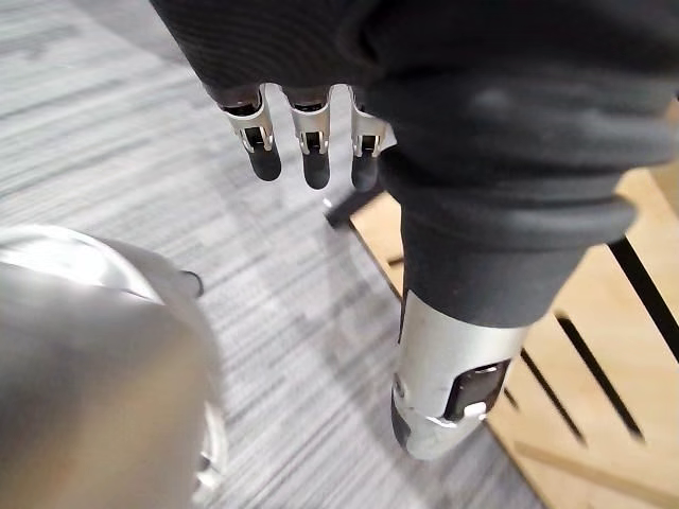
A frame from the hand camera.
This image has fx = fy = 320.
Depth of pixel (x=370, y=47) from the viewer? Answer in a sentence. Pixel (x=370, y=47) appears at a camera distance of 6.0 centimetres.
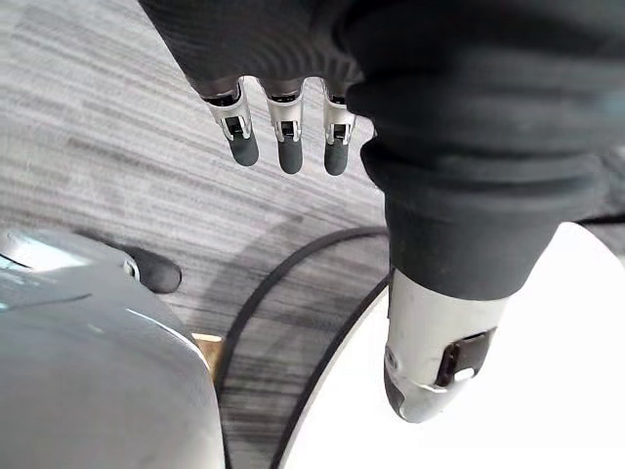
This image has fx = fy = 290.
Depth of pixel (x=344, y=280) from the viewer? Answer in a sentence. Pixel (x=344, y=280) appears at a camera distance of 67.1 centimetres.
